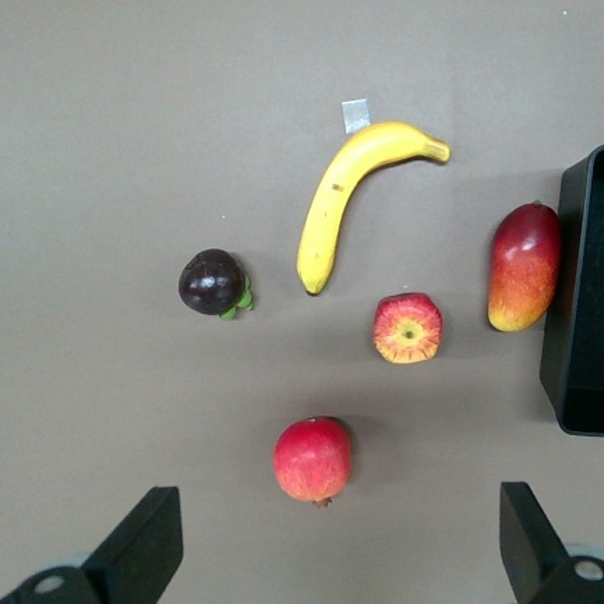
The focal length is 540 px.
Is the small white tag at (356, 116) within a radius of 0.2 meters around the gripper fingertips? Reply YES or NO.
NO
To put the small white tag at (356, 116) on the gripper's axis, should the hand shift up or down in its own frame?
up
